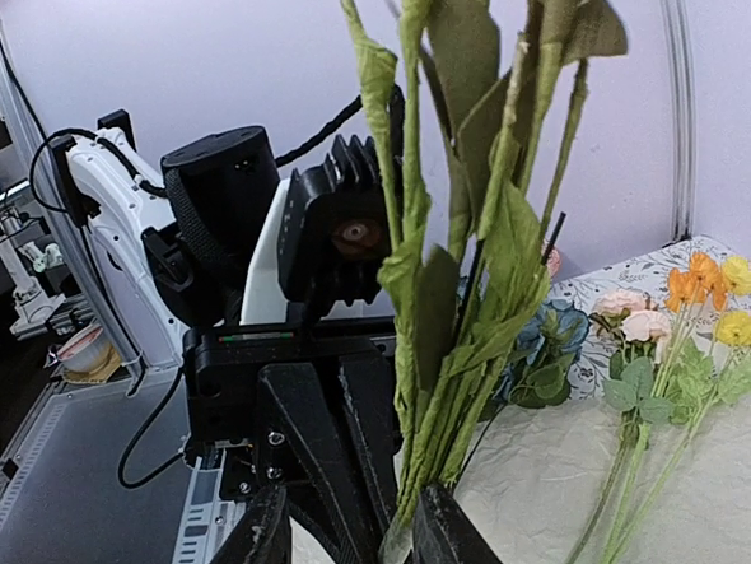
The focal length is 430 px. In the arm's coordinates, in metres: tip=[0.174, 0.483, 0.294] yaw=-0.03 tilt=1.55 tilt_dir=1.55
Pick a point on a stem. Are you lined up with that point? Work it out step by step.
Stem: at (621, 448)
Where the gripper would land if lowered straight down: (381, 560)
Gap right in the image ~ 0.201 m
Gap up in the image ~ 0.171 m
Image right, in the arm's axes = (cos(yaw), sin(yaw)) = (cos(-0.03), sin(-0.03)) = (1.000, -0.030)
Image up, in the arm's axes = (-sin(yaw), cos(yaw)) = (0.030, 1.000)
Move = gap right * image right + gap up * image up = 0.201 * (1.000, -0.030) + 0.171 * (0.030, 1.000) = (0.206, 0.165) m
Target = tip + move = (0.174, 0.483) + (0.206, 0.165) = (0.380, 0.648) m
Length of the move = sqrt(0.206**2 + 0.165**2) = 0.264 m
Lined up (within 0.02 m)? 0.264 >= 0.02, so no
